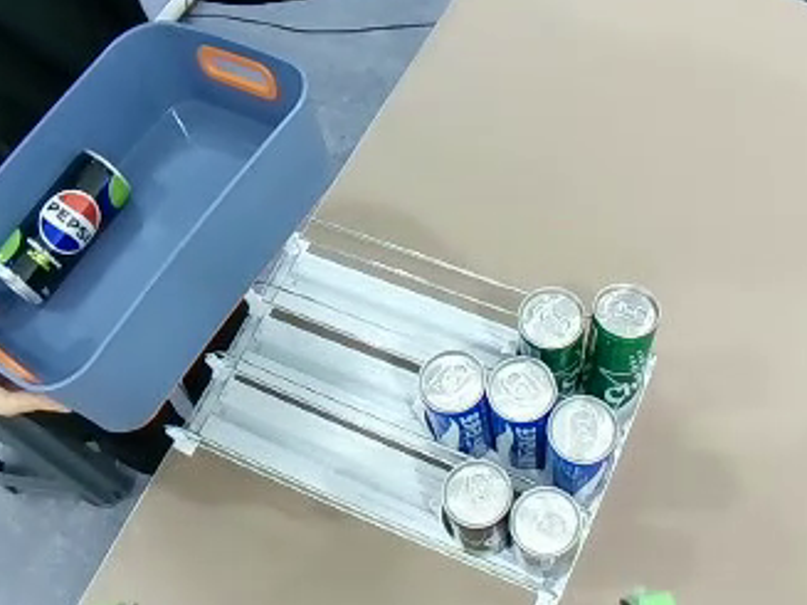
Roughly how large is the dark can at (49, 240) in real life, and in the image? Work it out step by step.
Real size ≈ 12.2 cm
Opposite edges: (10, 290), (111, 165)
Size in the image = √((111 − 10)² + (290 − 165)²) = 161 px
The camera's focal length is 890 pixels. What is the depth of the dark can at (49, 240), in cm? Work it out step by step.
Distance = focal length × real size ÷ size in the image = 890 × 12.2 ÷ 161 = 67.4 cm
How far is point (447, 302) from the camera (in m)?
0.841
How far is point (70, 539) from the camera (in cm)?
175.2
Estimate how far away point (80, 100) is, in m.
0.647
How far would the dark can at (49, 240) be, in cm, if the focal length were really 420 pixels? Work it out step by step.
Distance = focal length × real size ÷ size in the image = 420 × 12.2 ÷ 161 = 31.8 cm
